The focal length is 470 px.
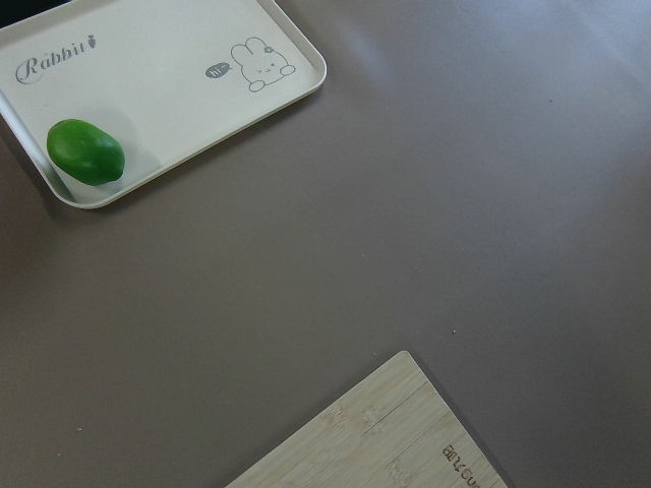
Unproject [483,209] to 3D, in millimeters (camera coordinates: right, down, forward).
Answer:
(169, -40, 509)

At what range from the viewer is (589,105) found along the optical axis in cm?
58.7

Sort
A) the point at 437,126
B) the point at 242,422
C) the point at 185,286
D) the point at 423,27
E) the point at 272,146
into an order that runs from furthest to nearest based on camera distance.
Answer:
1. the point at 423,27
2. the point at 437,126
3. the point at 272,146
4. the point at 185,286
5. the point at 242,422

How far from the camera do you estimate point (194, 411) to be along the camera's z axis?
1.294 ft

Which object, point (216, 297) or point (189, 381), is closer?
point (189, 381)

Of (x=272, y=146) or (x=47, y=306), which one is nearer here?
(x=47, y=306)

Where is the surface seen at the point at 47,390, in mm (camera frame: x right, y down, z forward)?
(-226, 117, 382)

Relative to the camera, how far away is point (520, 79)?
0.58 metres

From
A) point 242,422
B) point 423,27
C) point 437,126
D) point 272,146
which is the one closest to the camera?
point 242,422

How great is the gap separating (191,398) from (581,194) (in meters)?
0.46

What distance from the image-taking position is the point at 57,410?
378 mm

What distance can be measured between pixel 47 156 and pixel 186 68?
16.7 centimetres

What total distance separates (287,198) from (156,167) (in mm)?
131

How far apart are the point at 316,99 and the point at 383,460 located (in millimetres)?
371

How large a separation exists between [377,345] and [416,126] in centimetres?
25.2

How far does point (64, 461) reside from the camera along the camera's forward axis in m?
0.37

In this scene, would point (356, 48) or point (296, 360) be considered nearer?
point (296, 360)

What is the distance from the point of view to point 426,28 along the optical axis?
59.0 centimetres

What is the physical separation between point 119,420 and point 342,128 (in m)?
0.35

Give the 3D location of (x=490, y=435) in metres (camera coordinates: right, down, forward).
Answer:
(0.148, 0.170, 0.425)

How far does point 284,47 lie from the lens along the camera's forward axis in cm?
54.1

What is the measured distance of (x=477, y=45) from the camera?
594 millimetres

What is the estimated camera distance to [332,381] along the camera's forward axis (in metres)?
0.42
